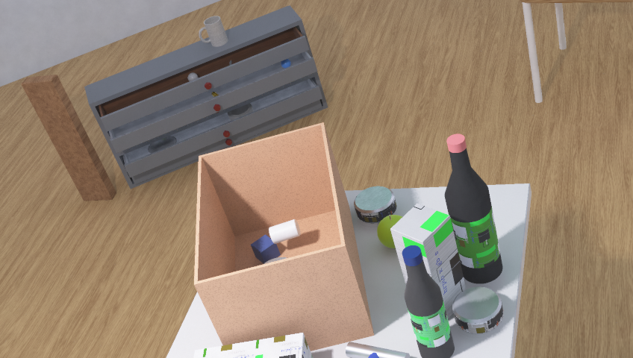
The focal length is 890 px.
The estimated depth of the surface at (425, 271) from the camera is 4.6 ft.
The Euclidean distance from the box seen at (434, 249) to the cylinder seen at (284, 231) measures 1.3 ft.
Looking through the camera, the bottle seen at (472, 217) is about 5.0 ft away.
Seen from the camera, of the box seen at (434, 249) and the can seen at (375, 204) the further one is the can.
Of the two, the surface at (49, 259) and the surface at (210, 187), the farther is the surface at (49, 259).
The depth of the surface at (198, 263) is 5.0 ft.
